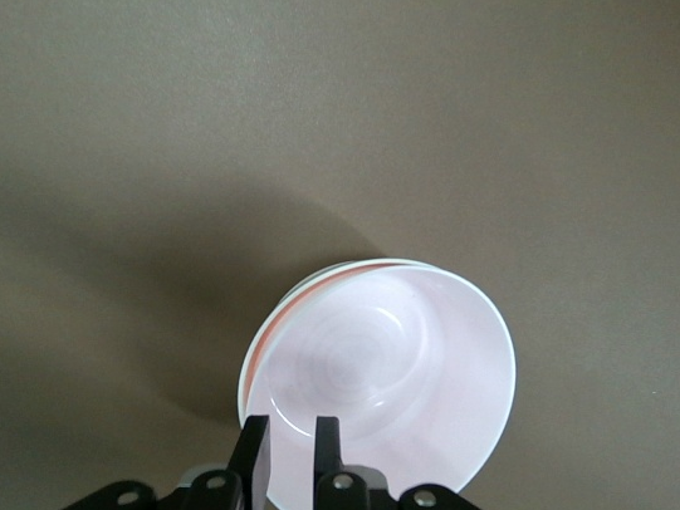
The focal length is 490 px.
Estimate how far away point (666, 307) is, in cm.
27.4
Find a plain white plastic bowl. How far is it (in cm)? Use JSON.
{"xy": [392, 347], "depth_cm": 23.6}
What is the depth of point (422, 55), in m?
0.219
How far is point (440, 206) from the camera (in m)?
0.237
